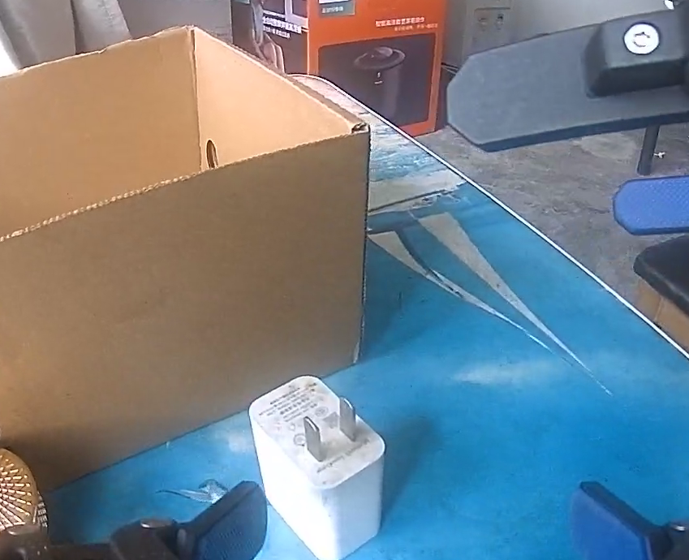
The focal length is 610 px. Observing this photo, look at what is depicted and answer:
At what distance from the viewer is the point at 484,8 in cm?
218.4

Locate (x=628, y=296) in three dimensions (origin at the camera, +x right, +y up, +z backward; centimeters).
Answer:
(55.6, -2.4, -109.5)

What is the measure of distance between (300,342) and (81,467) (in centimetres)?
10.4

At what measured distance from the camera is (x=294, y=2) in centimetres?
134.7

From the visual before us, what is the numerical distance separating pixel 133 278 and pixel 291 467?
0.08 m

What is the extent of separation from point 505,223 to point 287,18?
1218 millimetres

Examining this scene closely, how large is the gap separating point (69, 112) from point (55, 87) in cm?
1.9

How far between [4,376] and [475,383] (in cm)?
19.1

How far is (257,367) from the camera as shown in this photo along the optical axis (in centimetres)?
24.0

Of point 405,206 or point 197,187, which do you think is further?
point 405,206

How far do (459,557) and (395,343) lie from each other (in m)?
0.11

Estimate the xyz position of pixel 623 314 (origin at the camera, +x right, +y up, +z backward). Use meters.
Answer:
(0.147, -0.016, -0.296)

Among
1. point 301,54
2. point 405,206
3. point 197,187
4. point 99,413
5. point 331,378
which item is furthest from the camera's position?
point 301,54

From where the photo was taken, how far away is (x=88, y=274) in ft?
0.59

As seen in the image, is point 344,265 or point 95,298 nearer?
point 95,298

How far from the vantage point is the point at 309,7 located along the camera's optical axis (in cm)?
130.6

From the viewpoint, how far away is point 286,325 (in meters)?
0.23

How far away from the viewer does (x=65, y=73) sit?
33.3 centimetres

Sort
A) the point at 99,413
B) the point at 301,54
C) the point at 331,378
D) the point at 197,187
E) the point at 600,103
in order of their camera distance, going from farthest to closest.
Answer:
the point at 301,54
the point at 331,378
the point at 99,413
the point at 197,187
the point at 600,103

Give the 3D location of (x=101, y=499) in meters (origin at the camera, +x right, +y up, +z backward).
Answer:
(-0.098, -0.082, -0.212)

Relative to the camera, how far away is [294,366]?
0.25 meters

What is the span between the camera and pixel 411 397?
25.1cm
